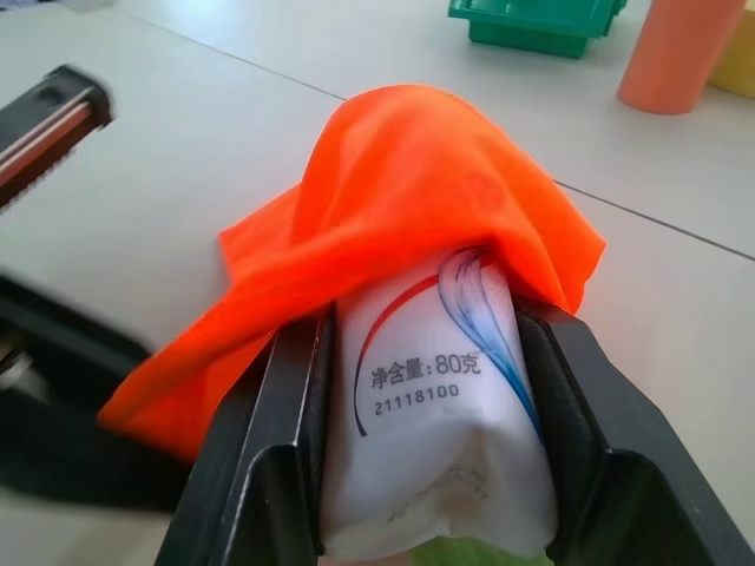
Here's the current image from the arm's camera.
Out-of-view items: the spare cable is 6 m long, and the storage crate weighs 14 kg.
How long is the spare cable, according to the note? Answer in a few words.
6 m long

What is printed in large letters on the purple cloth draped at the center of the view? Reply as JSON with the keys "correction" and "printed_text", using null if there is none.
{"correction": "The draped cloth is bright orange, not purple.", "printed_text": null}

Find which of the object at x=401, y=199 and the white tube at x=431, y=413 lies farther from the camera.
The object at x=401, y=199 is more distant.

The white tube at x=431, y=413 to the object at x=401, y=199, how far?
About 37 millimetres.

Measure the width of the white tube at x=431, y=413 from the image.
29 millimetres

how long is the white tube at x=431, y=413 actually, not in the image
close to 42 millimetres

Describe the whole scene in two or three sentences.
Black gripper jaws hold a white package with Chinese printing and red and blue curved lines, partly covered by a bright orange item. Beneath them is a pale surface crossed by thin dark seams. A green container, a salmon-colored cylinder and part of a yellow object sit near the top right.

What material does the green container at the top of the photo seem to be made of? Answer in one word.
Plastic

